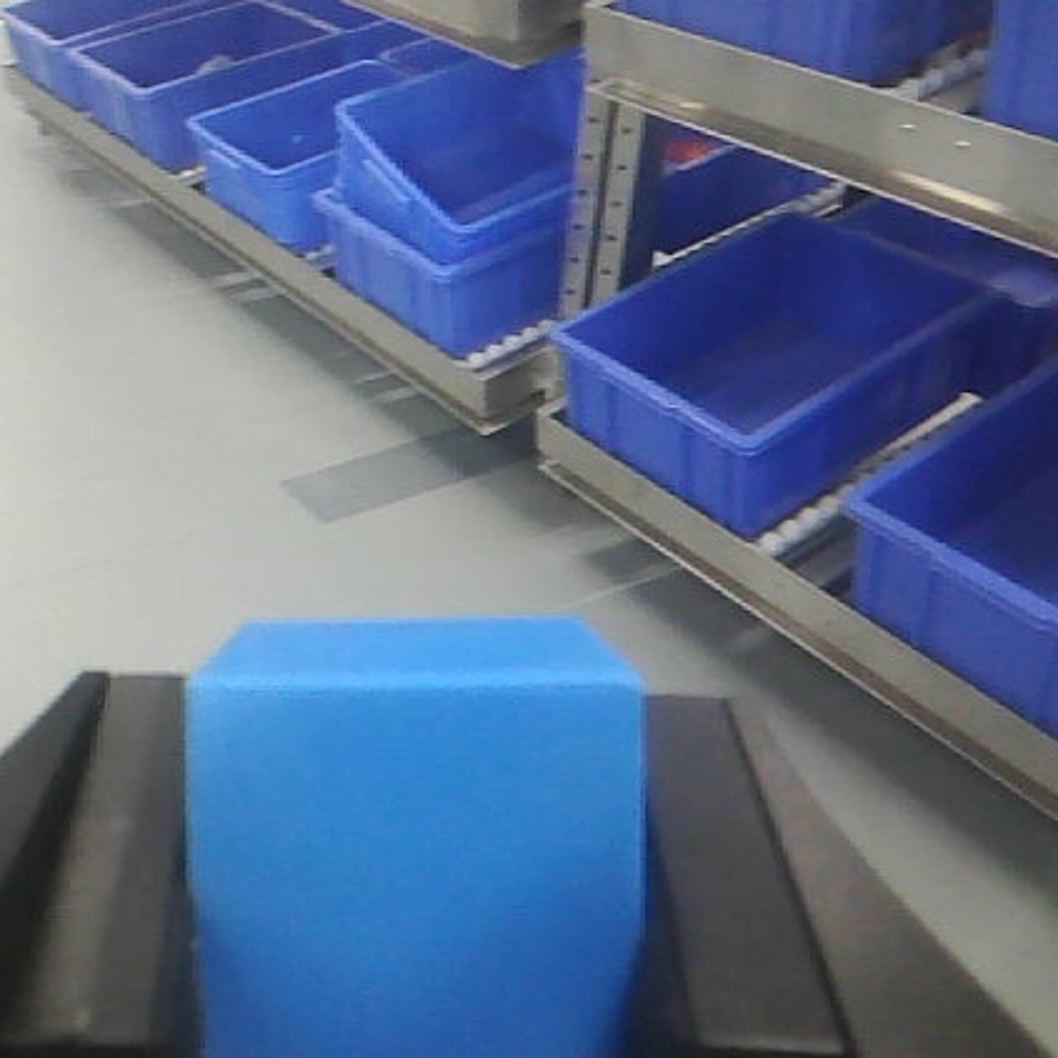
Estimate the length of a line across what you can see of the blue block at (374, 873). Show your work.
Physical size: about 3.5 cm
Endpoints: (191, 876), (641, 869)
Size in pixels = sqrt((641 - 191)^2 + (876 - 869)^2) = 450 px
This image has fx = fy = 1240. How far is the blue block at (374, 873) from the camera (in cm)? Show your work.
Depth = focal length * physical size / size in pixels = 1240 * 3.5 / 450 = 9.6 cm
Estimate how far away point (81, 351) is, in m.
2.156
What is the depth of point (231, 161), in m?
2.048
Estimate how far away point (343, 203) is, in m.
1.836
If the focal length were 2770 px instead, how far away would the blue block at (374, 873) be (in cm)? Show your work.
Depth = focal length * physical size / size in pixels = 2770 * 3.5 / 450 = 21.5 cm
